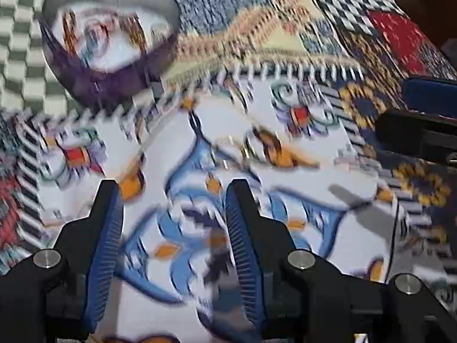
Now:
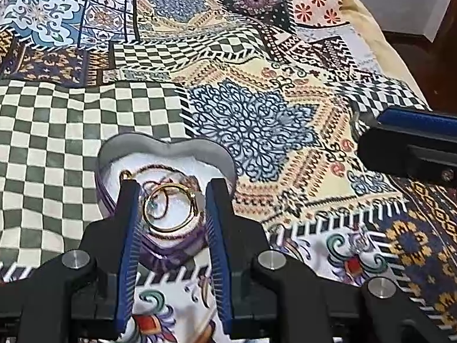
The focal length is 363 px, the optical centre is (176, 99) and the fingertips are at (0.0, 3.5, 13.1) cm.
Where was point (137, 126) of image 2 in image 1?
out of view
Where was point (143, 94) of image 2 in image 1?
out of view
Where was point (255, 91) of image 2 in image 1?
out of view
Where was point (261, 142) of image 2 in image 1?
[213, 3]
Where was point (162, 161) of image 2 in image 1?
[108, 7]
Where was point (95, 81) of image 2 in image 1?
out of view
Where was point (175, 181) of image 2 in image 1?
[117, 21]
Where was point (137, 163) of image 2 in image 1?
[82, 7]
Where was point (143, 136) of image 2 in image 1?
out of view
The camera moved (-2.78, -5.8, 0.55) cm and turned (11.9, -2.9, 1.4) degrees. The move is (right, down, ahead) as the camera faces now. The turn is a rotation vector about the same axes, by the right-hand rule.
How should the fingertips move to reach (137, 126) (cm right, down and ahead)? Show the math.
In image 1: out of view, so can't triangulate
Estimated depth ~ 31.4 cm
Right of the camera = (x - centre x) * depth / focal length = (137 - 176) * 31.4 / 363 = -3.4 cm
Down from the camera = (y - centre y) * depth / focal length = (126 - 99) * 31.4 / 363 = 2.3 cm
From the fingertips = (right, down, depth) - fingertips = (-3.4, 2.3, 31.4) - (0.0, 3.5, 13.1) = (-3.4, -1.2, 18.3) cm
Between the fingers? no
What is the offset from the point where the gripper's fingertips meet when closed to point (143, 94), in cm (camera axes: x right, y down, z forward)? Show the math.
In image 1: out of view, so can't triangulate
Estimated depth ~ 33.6 cm
Right of the camera = (x - centre x) * depth / focal length = (143 - 176) * 33.6 / 363 = -3.1 cm
Down from the camera = (y - centre y) * depth / focal length = (94 - 99) * 33.6 / 363 = -0.5 cm
From the fingertips = (right, down, depth) - fingertips = (-3.1, -0.5, 33.6) - (0.0, 3.5, 13.1) = (-3.1, -4.0, 20.5) cm
Between the fingers? no
